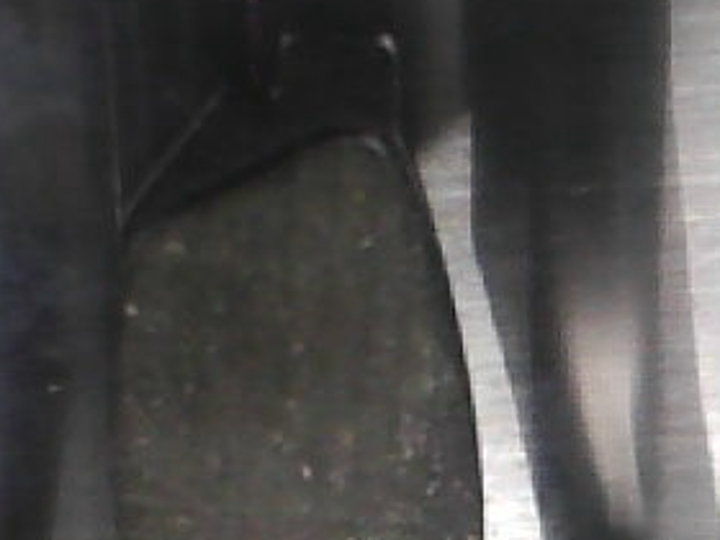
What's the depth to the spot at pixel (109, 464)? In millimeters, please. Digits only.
131

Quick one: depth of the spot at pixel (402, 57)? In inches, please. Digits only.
4.7

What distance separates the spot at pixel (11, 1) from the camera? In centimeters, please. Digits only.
11.7

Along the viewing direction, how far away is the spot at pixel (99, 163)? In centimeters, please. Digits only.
12.2

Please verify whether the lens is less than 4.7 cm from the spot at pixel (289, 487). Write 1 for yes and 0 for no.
0

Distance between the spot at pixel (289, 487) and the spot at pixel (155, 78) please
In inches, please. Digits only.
1.6

